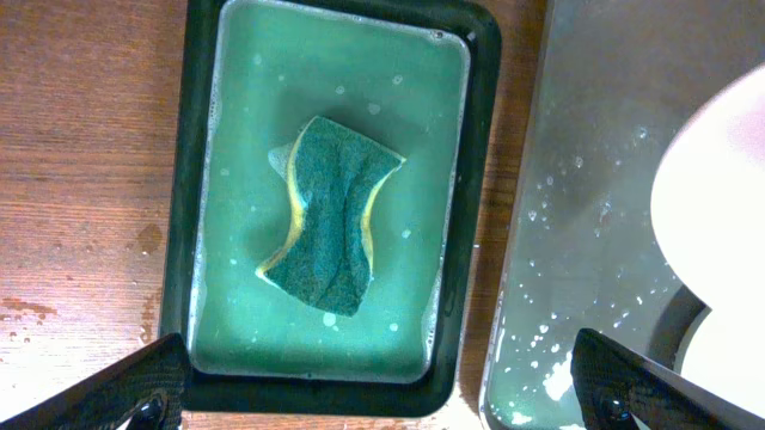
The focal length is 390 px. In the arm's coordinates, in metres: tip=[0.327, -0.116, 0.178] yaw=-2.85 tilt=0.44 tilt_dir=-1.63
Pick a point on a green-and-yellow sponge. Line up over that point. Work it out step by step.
Green-and-yellow sponge: at (329, 215)
Spot straight below the gripper: (344, 254)
Gap right in the picture: about -0.010 m
Gap up in the picture: about 0.026 m
Picture right, in the arm's axes = (cos(yaw), sin(yaw)) = (cos(-2.85), sin(-2.85)) = (-0.958, -0.287)
Picture up, in the arm's axes = (-sin(yaw), cos(yaw)) = (0.287, -0.958)
Move = gap right * picture right + gap up * picture up = -0.010 * (-0.958, -0.287) + 0.026 * (0.287, -0.958) = (0.017, -0.022) m
Goal = tip + move = (0.327, -0.116) + (0.017, -0.022) = (0.344, -0.138) m
Length of the move = sqrt(0.017^2 + (-0.022)^2) = 0.028 m
Lined up to begin with (within 0.02 m)? 0.028 >= 0.02, so no
